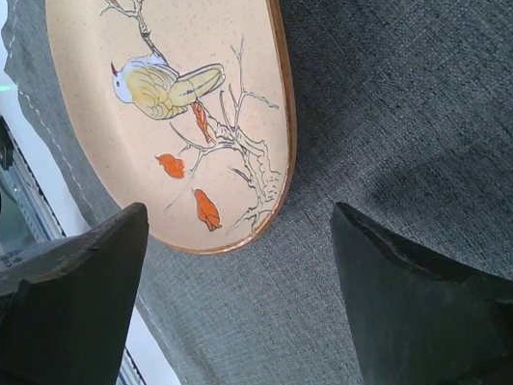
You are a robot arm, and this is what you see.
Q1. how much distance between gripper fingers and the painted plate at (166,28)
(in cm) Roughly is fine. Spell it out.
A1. Eleven centimetres

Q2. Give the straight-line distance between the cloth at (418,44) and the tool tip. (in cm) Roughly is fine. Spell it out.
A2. Nine centimetres

